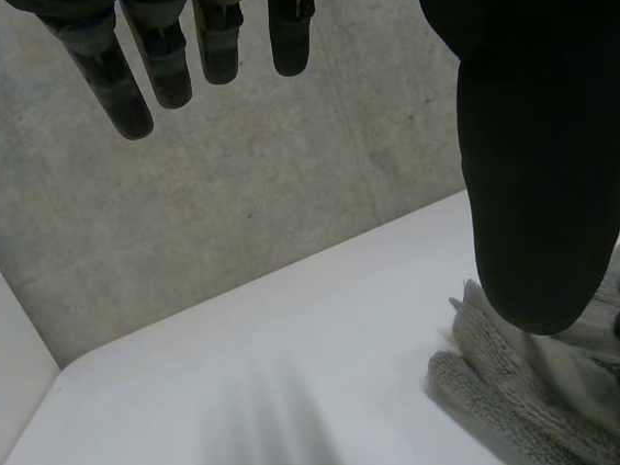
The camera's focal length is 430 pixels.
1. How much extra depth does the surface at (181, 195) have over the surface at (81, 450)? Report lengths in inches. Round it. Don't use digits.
ten inches
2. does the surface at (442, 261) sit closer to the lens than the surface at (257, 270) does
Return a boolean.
true
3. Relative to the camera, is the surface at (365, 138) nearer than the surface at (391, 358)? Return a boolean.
false
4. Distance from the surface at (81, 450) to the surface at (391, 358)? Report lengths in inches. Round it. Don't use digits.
twelve inches
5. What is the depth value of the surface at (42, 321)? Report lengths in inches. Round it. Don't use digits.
twenty-five inches
